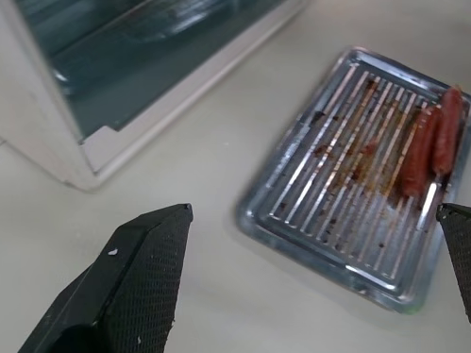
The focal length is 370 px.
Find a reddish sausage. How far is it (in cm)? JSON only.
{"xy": [416, 167], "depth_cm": 28.5}
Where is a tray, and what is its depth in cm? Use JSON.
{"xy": [324, 203], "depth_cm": 26.9}
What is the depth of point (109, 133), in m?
0.236
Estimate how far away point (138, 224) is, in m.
0.081
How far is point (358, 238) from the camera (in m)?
0.258
